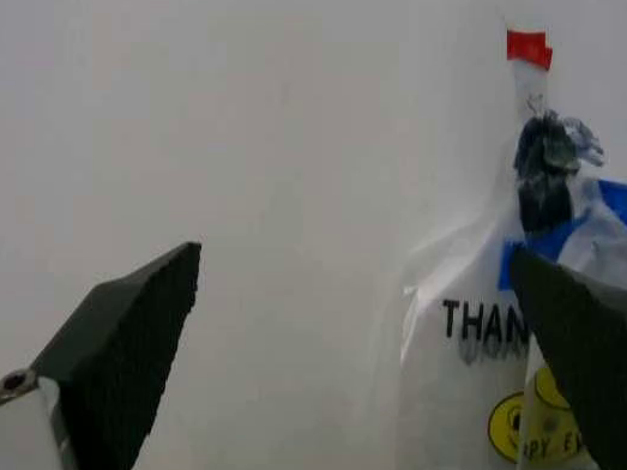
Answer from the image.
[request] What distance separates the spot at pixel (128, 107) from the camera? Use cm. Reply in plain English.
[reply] The depth of the spot at pixel (128, 107) is 37.7 cm.
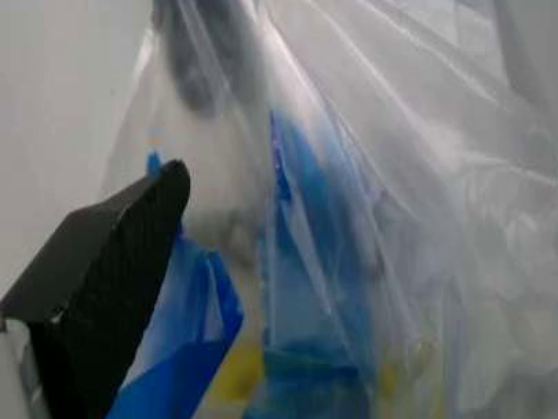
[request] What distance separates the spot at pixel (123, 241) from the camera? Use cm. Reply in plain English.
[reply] The depth of the spot at pixel (123, 241) is 9.2 cm.
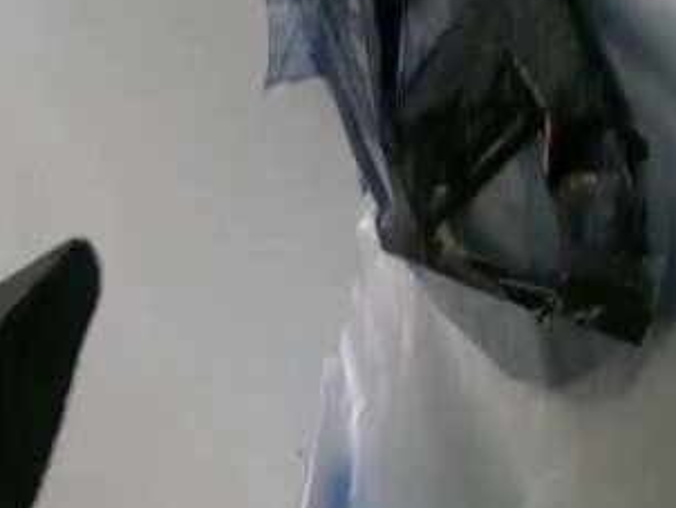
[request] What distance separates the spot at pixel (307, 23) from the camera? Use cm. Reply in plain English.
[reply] The depth of the spot at pixel (307, 23) is 18.1 cm.
